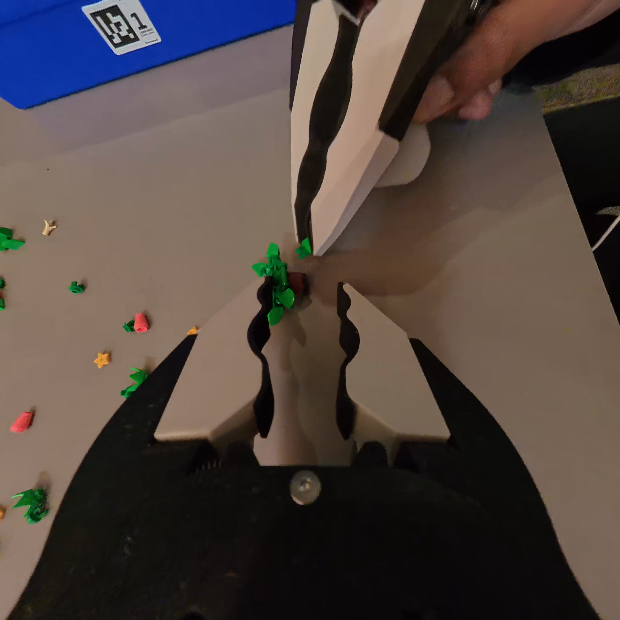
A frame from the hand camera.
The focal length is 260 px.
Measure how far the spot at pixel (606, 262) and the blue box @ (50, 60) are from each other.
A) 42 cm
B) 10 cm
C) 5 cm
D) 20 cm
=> A) 42 cm
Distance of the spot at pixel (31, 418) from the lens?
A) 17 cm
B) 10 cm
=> A) 17 cm
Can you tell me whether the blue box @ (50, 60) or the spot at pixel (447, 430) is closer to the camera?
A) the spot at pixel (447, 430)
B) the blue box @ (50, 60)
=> A) the spot at pixel (447, 430)
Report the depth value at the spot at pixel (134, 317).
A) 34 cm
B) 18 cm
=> B) 18 cm
